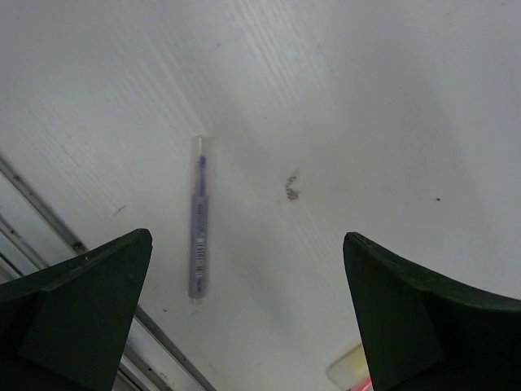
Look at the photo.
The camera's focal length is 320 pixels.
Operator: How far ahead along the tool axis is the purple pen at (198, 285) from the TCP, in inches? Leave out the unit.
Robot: 0.7
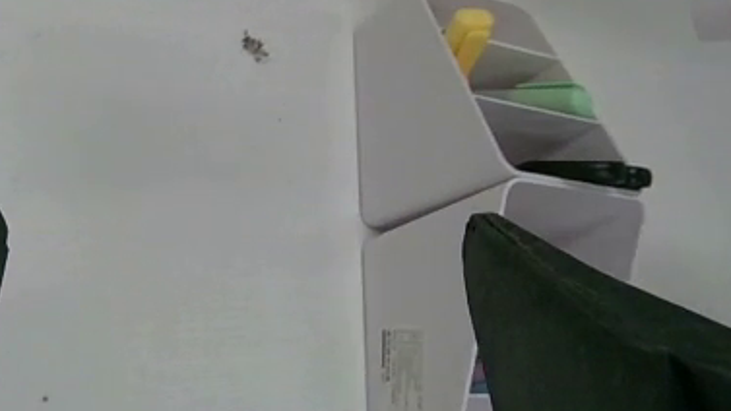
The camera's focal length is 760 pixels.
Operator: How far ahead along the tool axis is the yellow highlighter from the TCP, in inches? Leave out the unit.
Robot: 8.8
